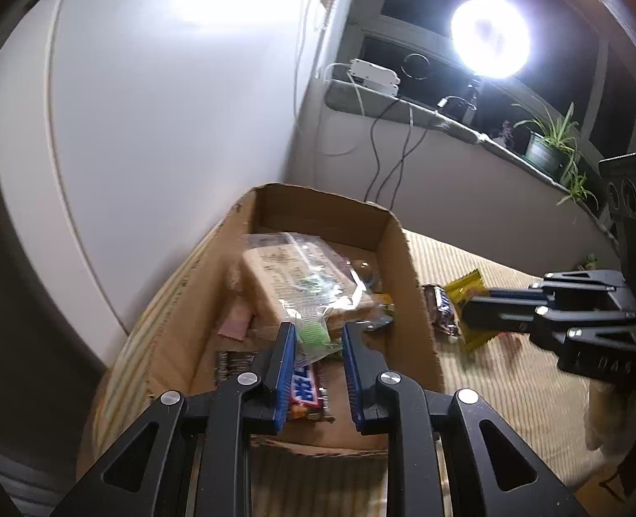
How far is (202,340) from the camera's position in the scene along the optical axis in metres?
0.175

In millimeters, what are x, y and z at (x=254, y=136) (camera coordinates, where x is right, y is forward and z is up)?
(-101, 371, 197)

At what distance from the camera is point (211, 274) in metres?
0.191

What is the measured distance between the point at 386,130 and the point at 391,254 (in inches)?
17.87

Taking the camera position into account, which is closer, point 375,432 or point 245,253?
point 375,432

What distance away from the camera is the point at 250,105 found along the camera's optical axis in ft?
1.014

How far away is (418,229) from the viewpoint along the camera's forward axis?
725mm

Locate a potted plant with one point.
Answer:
(549, 145)

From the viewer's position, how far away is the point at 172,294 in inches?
8.65

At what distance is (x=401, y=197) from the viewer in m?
0.683

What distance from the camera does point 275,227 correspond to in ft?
1.052

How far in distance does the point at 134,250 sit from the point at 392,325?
23.9cm

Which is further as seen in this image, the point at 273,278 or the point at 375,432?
the point at 273,278

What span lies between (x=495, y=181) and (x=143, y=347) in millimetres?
833

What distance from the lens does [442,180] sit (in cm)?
62.4

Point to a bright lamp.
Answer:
[490,36]

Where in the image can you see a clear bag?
[298, 274]

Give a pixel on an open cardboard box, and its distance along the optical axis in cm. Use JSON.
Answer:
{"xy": [401, 278], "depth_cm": 23.7}

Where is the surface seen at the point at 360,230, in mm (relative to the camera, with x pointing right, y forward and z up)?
(53, 315, 35)

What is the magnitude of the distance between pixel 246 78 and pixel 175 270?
256mm

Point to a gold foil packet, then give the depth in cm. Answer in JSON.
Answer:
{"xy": [465, 290], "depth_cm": 13.4}

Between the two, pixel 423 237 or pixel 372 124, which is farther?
pixel 372 124
